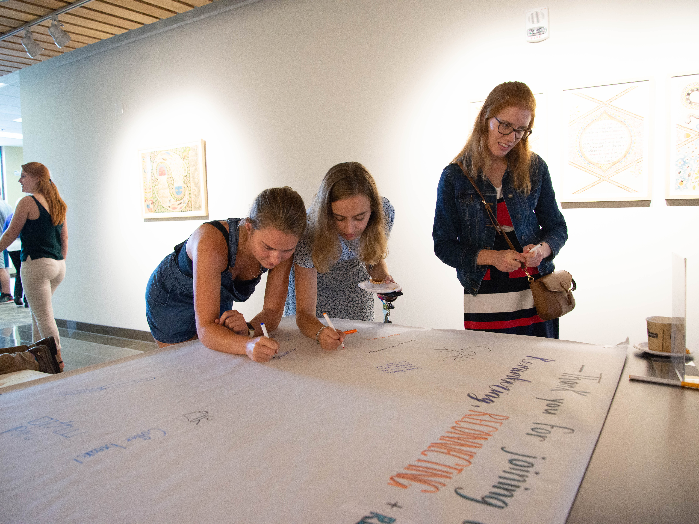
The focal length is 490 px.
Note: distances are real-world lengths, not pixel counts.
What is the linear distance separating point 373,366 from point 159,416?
0.54 metres

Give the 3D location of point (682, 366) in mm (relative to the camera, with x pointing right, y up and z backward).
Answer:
(775, -243, -1162)

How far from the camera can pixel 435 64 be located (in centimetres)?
329

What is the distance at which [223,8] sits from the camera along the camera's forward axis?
167 inches

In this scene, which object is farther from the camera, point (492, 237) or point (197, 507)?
point (492, 237)

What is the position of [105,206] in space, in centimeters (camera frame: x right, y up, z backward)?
(-273, 62, -538)

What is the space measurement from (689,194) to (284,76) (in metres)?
2.95

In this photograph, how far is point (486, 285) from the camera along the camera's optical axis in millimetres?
1843

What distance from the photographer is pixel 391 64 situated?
137 inches

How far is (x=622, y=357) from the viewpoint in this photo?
1.33 meters

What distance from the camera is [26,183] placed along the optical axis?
3.62 m

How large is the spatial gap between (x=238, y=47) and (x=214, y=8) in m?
0.42

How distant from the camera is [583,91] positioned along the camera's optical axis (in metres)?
2.82

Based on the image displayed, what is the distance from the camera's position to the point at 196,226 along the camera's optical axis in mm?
4691

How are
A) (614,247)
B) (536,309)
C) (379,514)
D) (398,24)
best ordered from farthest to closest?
(398,24)
(614,247)
(536,309)
(379,514)

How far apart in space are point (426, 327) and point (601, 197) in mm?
1241

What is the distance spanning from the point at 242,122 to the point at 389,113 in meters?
1.47

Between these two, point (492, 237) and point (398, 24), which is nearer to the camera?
point (492, 237)

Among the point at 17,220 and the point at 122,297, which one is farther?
the point at 122,297

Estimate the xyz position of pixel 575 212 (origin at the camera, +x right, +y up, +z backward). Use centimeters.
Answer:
(134, 29, -293)

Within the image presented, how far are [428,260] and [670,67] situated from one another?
173 cm

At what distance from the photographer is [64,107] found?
18.3 feet

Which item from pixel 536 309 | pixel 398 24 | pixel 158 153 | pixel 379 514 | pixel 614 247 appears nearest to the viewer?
pixel 379 514
